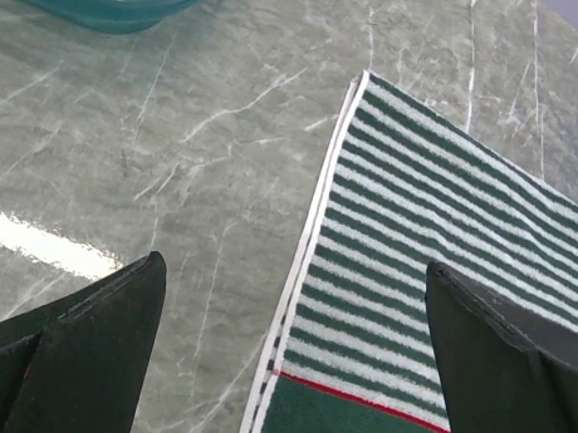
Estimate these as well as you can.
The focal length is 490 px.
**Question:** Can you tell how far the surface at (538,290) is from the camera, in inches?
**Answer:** ~18.4 inches

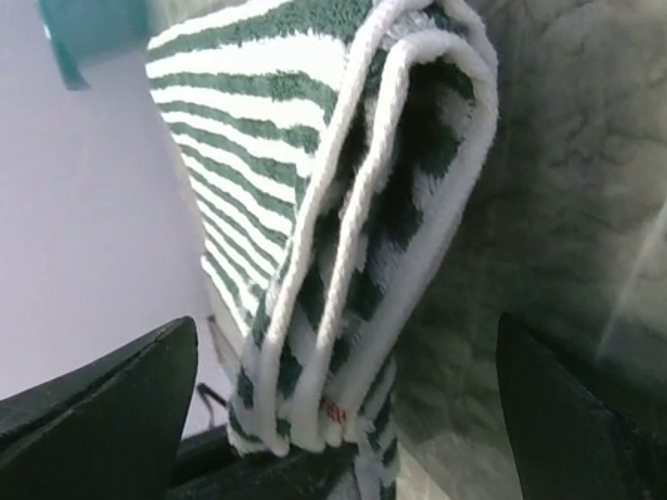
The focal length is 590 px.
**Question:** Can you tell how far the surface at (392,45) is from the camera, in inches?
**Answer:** ~3.7 inches

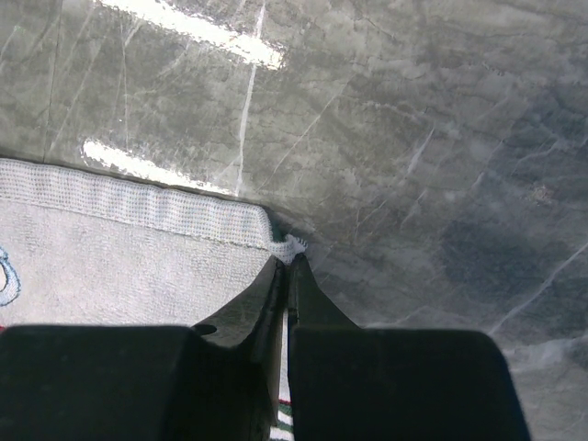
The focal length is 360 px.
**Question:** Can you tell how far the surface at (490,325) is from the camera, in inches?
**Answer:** ~6.0 inches

